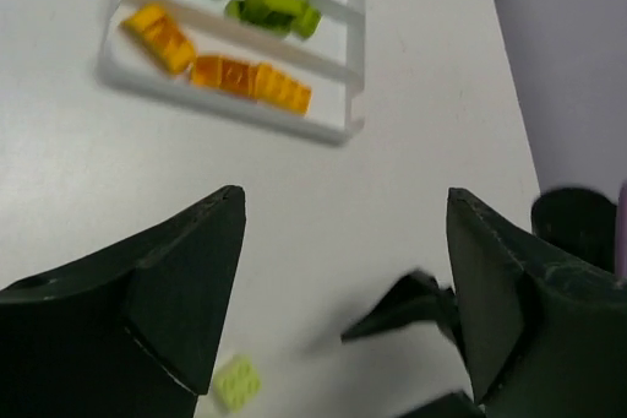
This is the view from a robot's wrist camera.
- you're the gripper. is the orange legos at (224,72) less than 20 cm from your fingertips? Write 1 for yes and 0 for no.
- 0
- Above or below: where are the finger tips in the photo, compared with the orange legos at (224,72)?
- below
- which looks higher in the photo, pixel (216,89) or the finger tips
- pixel (216,89)
